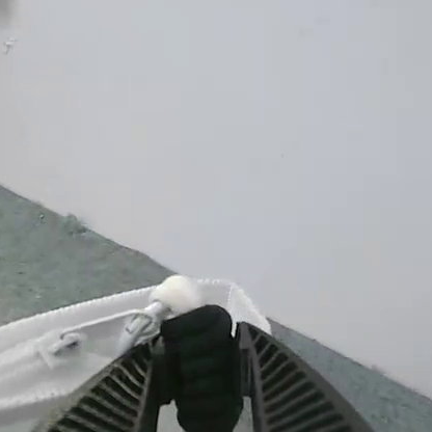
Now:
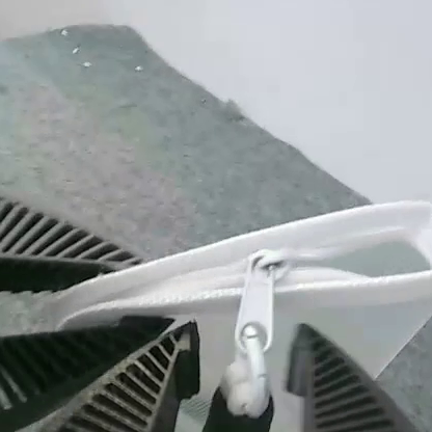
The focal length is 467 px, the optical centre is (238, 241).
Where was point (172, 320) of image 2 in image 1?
moved
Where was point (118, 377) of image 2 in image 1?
on the gripper
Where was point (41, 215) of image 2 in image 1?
moved
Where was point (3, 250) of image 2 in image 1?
out of view
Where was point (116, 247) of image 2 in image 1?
moved
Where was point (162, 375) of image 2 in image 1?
on the gripper
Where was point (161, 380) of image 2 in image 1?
on the gripper
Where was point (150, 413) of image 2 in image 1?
on the gripper
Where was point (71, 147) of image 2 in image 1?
out of view
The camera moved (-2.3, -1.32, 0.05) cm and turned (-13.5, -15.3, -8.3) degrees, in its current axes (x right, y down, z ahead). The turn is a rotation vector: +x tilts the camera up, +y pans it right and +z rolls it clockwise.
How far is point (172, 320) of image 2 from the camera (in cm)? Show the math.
Same point in image 1: it moved, so can't triangulate
Depth ≈ 14.7 cm
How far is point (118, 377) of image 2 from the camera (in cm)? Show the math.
Same point in image 1: it moves with the camera, so can't triangulate
Depth ≈ 10.5 cm
